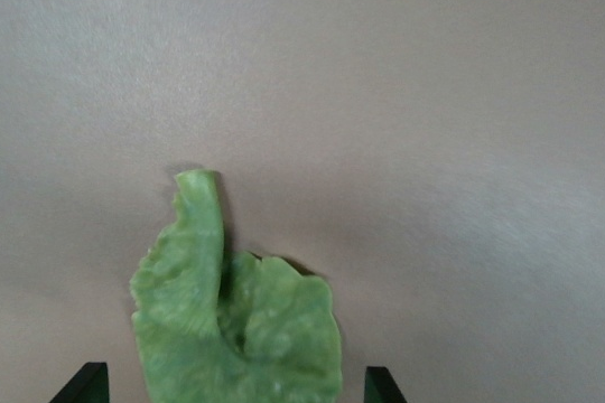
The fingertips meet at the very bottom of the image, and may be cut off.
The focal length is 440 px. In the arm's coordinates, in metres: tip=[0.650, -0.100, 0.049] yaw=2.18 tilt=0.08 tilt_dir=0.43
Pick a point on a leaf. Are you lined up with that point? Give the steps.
Leaf: at (236, 330)
Going straight down, the gripper lands at: (244, 332)
Error right in the picture: about -0.004 m
Error up in the picture: about 0.000 m
Picture right, in the arm's axes = (cos(yaw), sin(yaw)) = (cos(2.18), sin(2.18)) = (-0.572, 0.820)
Picture up, in the arm's axes = (-sin(yaw), cos(yaw)) = (-0.820, -0.572)
Move = error right * picture right + error up * picture up = -0.004 * (-0.572, 0.820) + 0.000 * (-0.820, -0.572) = (0.002, -0.003) m
Goal = tip + move = (0.650, -0.100) + (0.002, -0.003) = (0.652, -0.103) m
Distance to move = sqrt(0.002^2 + (-0.003)^2) = 0.004 m
Lined up (within 0.02 m)? 0.004 < 0.02, so yes
